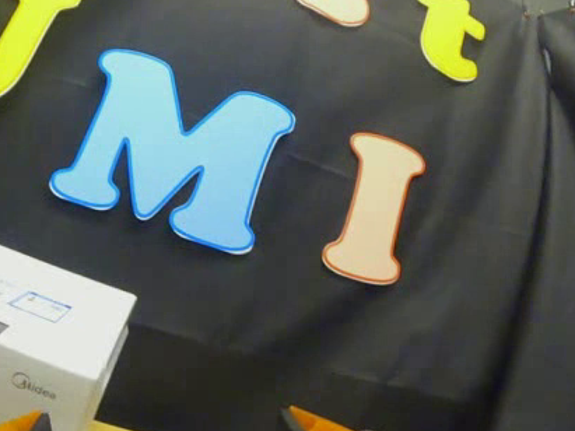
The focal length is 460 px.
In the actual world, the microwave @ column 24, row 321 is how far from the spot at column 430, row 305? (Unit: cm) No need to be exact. 73
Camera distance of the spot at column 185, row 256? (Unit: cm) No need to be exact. 70
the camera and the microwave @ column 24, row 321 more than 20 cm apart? yep
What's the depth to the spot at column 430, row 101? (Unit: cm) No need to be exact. 89
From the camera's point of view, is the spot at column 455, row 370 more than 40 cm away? yep
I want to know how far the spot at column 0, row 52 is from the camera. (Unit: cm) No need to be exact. 60
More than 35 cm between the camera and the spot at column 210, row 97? yep
